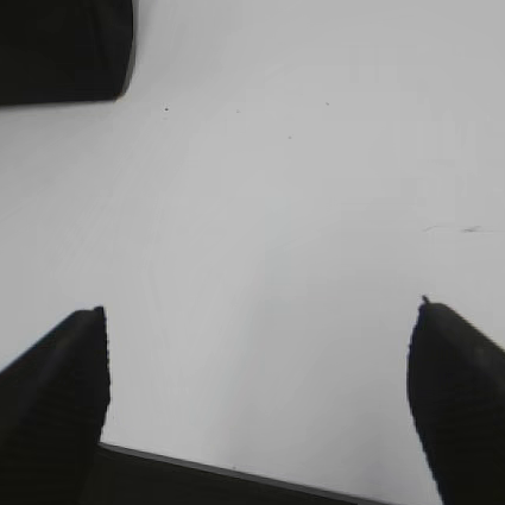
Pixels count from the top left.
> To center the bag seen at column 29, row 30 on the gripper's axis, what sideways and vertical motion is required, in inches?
Left: 6.0 inches and up: 1.3 inches.
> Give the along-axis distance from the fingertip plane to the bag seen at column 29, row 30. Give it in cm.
Approx. 32.6 centimetres.
